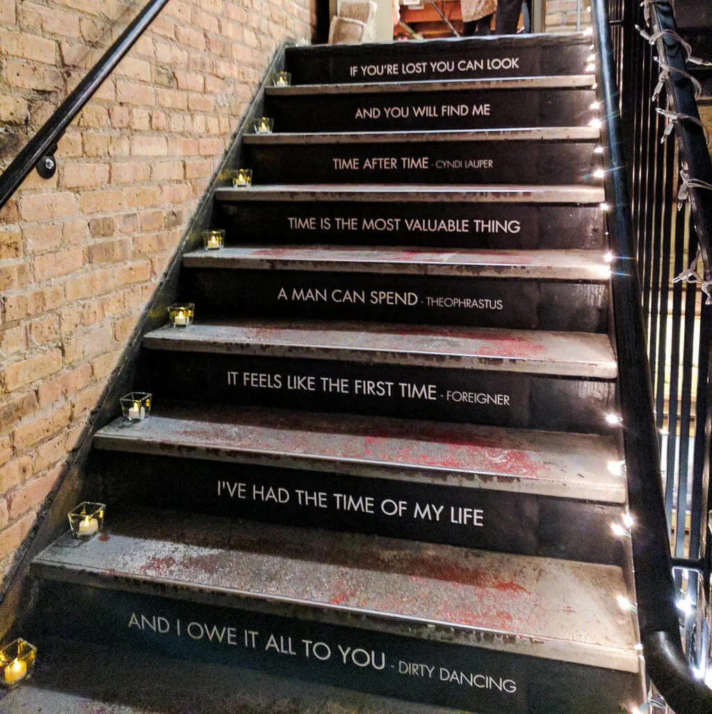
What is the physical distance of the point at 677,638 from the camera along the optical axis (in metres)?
0.89

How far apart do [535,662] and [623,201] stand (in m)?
0.96

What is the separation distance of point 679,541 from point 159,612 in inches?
57.7

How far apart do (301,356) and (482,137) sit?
112cm

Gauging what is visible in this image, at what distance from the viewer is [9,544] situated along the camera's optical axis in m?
1.55

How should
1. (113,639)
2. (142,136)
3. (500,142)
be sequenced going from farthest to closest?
(500,142) → (142,136) → (113,639)

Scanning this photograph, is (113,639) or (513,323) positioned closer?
(113,639)

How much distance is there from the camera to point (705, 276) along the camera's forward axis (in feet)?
3.75

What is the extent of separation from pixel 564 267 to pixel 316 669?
1.25 m

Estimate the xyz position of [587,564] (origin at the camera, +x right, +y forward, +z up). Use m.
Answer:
(0.53, 1.57, -0.48)

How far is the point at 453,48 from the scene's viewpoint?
9.50 feet

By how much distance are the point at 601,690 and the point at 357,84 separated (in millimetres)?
2316

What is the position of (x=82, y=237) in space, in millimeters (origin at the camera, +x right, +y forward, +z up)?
(-704, 1758, 308)

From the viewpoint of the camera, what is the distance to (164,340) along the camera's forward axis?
2.03 m

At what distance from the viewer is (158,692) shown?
4.74 feet

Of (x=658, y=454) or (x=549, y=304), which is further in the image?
(x=549, y=304)

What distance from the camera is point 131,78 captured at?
197cm

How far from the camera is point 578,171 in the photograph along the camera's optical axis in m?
2.39

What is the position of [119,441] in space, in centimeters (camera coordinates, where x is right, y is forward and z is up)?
(-62, 180, -22)

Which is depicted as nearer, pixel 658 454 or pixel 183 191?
pixel 658 454

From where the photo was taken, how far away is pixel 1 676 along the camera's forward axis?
1.47 m

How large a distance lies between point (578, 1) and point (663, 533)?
4295mm

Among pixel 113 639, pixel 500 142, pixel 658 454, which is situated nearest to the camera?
pixel 658 454
